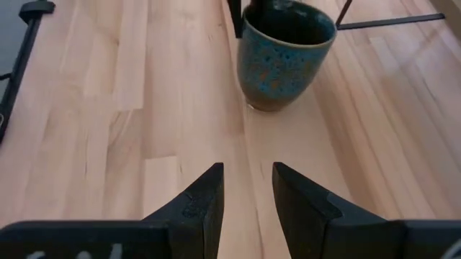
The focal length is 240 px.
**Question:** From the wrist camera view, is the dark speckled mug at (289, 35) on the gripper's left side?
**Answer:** No

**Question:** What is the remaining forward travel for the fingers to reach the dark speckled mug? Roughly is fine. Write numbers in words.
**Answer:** Twenty-one centimetres

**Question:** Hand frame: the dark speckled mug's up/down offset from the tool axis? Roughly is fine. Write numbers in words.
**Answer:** Up by six centimetres

